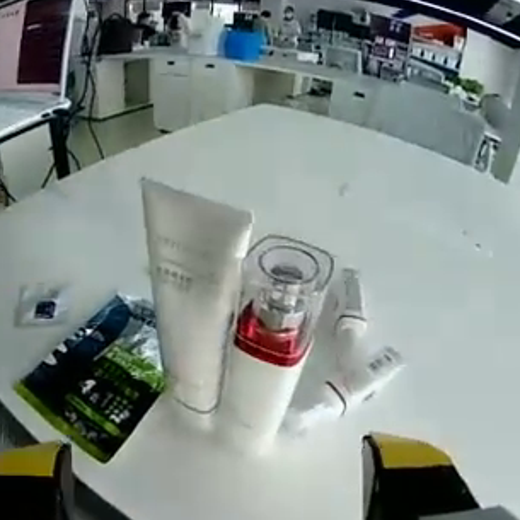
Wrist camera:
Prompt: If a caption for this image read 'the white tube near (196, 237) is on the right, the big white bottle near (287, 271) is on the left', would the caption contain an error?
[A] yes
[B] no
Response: [A]

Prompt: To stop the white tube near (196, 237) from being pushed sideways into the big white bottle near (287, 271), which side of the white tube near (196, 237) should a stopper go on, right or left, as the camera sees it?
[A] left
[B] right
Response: [B]

